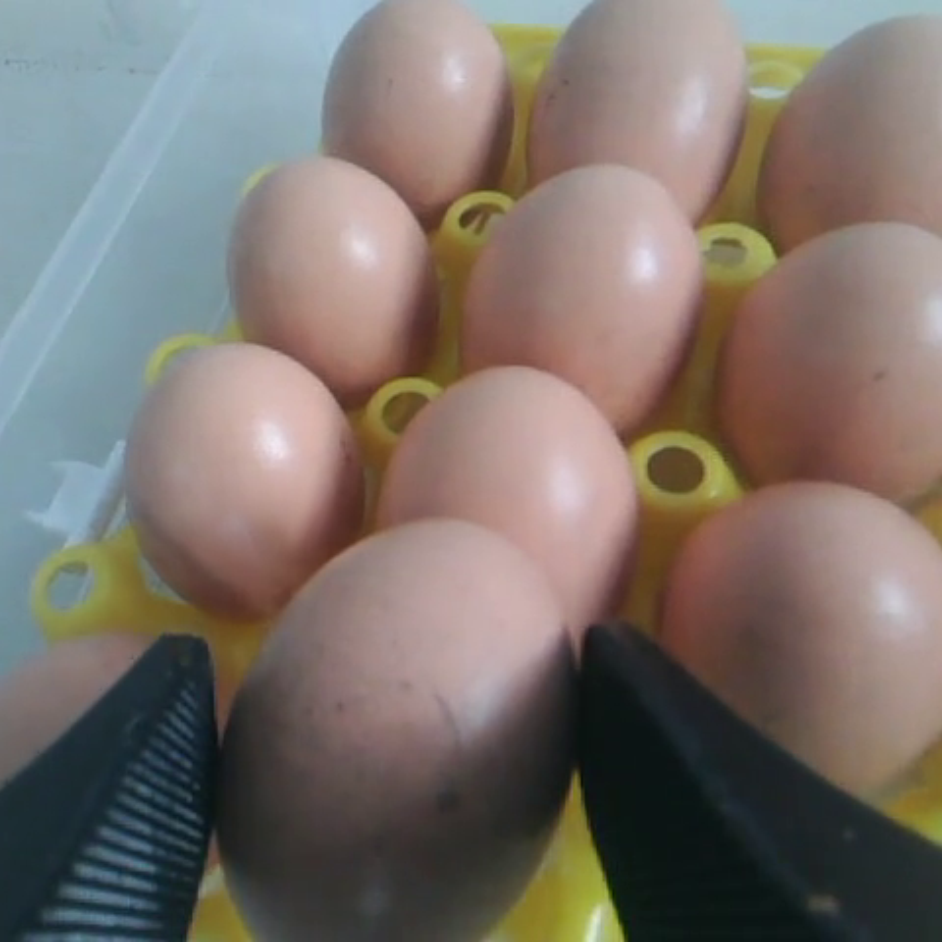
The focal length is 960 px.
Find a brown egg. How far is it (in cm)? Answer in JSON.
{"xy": [395, 774], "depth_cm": 10.0}
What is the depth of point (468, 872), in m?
0.102
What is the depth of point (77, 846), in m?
0.074
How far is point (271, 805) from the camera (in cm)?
10.4
